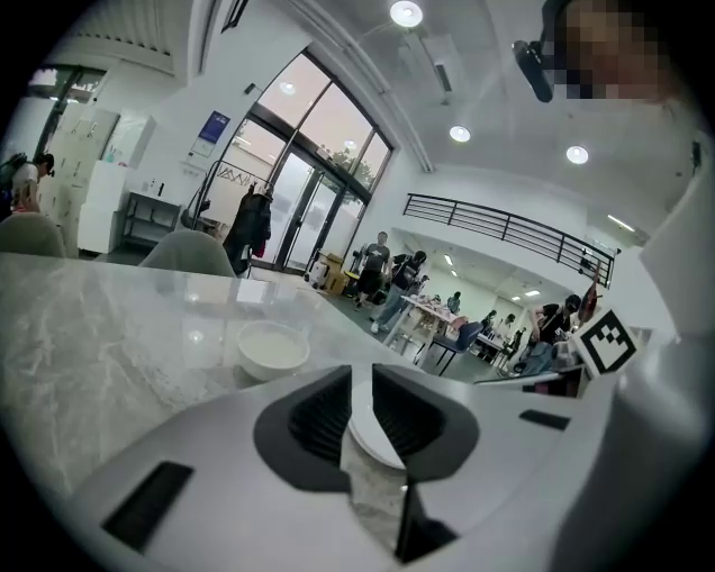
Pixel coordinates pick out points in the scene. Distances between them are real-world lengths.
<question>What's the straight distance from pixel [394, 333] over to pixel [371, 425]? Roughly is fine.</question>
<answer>1.7m</answer>
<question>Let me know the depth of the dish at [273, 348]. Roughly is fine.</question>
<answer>0.2m</answer>
